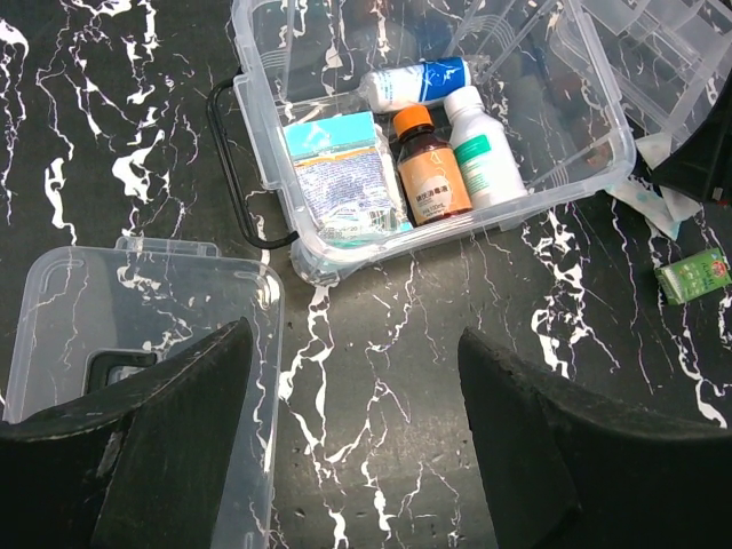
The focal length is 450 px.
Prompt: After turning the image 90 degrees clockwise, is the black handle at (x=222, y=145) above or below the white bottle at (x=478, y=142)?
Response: above

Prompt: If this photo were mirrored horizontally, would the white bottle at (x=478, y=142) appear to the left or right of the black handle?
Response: left

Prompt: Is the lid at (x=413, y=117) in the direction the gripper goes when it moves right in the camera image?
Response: yes

